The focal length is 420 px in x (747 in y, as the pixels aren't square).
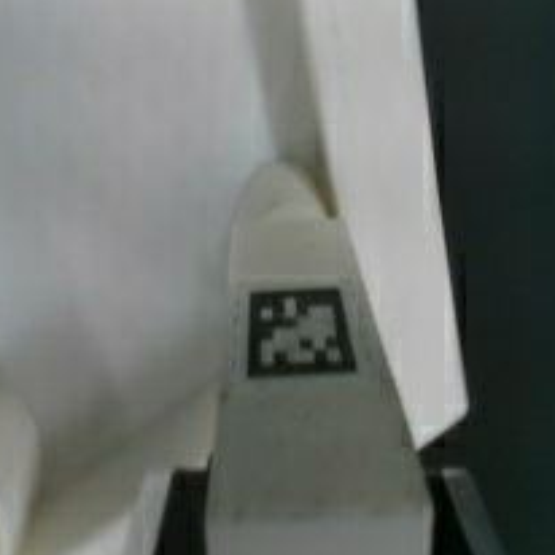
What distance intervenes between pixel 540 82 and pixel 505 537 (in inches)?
4.35

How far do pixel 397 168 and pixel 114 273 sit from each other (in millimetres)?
96

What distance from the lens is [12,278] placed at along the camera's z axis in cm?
14.6

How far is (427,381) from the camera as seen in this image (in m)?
0.134

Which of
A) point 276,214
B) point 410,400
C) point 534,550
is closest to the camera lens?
point 276,214

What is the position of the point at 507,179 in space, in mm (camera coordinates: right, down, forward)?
(82, -20, 152)

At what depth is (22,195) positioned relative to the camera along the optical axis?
0.140 metres

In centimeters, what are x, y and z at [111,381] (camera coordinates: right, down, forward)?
(-6.1, 2.1, 15.6)

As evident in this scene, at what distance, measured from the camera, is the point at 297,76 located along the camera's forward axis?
13.7 centimetres

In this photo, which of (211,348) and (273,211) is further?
(211,348)

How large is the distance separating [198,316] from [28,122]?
2.53 inches

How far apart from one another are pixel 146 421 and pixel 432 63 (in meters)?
0.124

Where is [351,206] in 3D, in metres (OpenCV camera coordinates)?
(0.021, -0.011, 0.120)

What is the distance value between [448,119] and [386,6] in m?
0.049

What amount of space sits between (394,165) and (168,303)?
8.2cm

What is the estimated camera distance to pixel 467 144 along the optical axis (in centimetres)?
14.8

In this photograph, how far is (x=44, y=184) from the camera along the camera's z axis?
0.139m

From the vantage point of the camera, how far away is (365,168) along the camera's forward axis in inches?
4.62

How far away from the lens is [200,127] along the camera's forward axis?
0.455 feet

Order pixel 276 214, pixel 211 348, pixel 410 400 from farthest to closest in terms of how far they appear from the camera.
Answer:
1. pixel 211 348
2. pixel 410 400
3. pixel 276 214

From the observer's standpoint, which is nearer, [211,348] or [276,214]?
[276,214]

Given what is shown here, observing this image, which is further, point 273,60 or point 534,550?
point 534,550

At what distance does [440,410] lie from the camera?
13.7 centimetres
